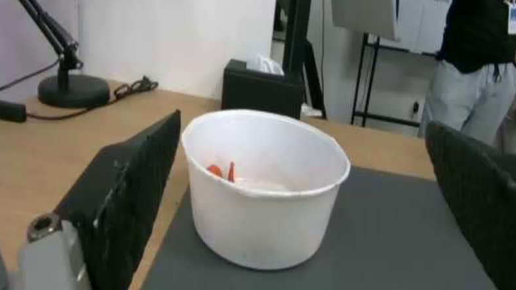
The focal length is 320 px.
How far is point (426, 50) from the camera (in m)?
2.766
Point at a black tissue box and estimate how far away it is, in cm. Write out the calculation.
Pixel: (261, 89)
Edge pixels: (222, 83), (303, 93)
Span in pixels = √((303 − 222)² + (93 − 83)²) = 82 px
Real span ≈ 19.9 cm
Distance = focal length × real span ÷ span in pixels = 320 × 19.9 ÷ 82 = 77.7 cm
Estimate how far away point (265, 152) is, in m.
0.550
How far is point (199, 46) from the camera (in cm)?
88.6
